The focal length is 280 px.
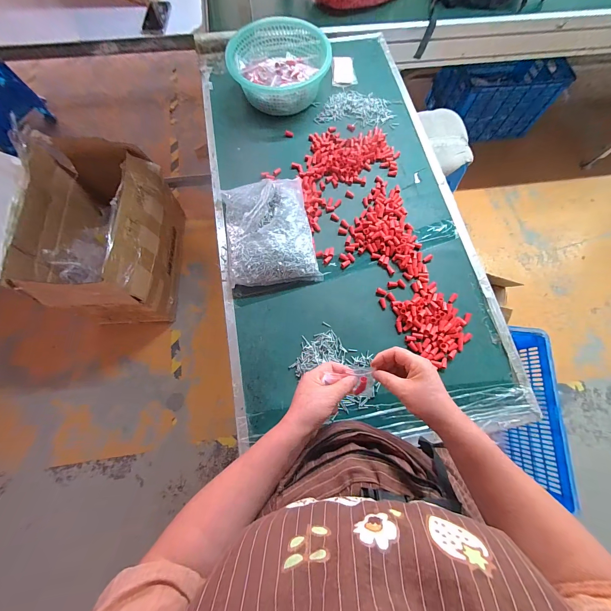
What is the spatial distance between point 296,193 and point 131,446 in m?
1.272

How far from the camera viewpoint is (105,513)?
1.122 meters

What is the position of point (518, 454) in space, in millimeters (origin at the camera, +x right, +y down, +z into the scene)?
(850, 595, 1100)

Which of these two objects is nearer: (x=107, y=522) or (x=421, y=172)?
(x=421, y=172)

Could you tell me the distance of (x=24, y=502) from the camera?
111.5 centimetres

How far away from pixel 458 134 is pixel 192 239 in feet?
4.617

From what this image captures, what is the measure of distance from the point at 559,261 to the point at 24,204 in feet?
8.148

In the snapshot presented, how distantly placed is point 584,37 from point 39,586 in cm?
299.7

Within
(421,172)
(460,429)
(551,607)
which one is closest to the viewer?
(551,607)

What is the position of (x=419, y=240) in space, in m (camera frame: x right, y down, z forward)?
(0.280, -0.159, 0.678)

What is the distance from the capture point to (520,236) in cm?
156.3

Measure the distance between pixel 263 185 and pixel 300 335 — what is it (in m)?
0.348

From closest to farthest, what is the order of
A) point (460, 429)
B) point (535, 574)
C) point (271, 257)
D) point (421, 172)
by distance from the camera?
point (535, 574)
point (460, 429)
point (271, 257)
point (421, 172)

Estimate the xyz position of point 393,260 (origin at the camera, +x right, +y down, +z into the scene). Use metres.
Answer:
(0.209, -0.106, 0.658)

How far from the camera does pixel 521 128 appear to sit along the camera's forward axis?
176.4 centimetres

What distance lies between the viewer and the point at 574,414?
1.332 metres

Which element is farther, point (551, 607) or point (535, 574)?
point (535, 574)

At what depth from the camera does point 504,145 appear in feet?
6.570

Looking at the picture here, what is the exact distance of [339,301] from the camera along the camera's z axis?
62.9 cm

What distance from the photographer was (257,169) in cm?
73.8

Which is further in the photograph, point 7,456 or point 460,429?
point 7,456

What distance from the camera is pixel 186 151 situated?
174.1 centimetres

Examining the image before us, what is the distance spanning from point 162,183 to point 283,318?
0.995 m
